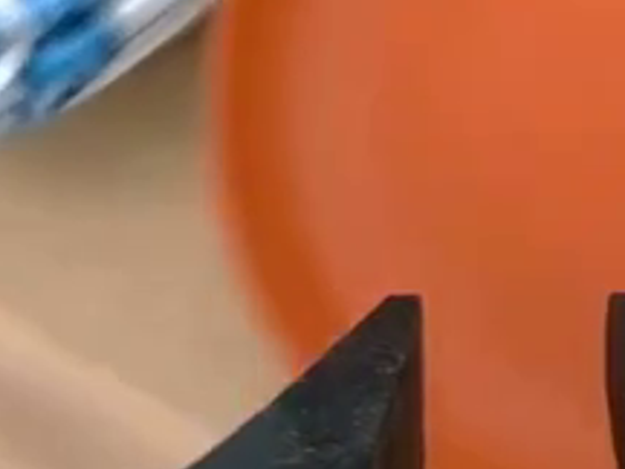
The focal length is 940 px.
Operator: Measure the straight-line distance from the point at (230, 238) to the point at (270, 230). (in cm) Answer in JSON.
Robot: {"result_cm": 0.8}
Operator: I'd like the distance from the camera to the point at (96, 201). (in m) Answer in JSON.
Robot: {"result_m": 0.252}
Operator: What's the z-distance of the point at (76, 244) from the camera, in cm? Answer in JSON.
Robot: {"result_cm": 25.1}
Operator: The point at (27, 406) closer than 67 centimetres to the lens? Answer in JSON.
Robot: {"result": true}
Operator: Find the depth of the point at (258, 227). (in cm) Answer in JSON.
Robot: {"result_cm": 18.0}
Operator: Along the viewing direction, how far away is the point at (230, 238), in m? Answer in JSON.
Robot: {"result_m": 0.177}
